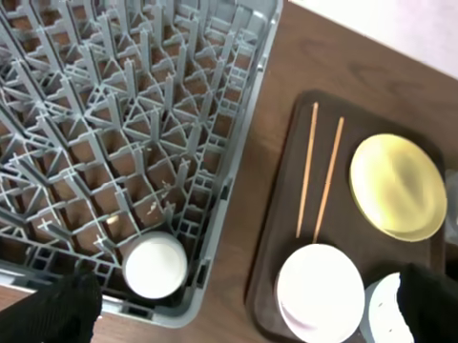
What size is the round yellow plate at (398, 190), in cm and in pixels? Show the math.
True size: about 18.7 cm
Opposite edges: (365, 139), (430, 236)
Apparent size = sqrt((430 - 365)^2 + (236 - 139)^2) = 117 px
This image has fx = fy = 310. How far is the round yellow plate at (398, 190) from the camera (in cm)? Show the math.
Distance from the camera = focal length * true size / apparent size = 310 * 18.7 / 117 = 49.5 cm
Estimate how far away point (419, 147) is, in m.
0.565
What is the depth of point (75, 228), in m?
0.372
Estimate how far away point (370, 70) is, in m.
0.618
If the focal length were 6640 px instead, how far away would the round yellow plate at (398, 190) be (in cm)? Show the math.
Distance from the camera = focal length * true size / apparent size = 6640 * 18.7 / 117 = 1061.3 cm
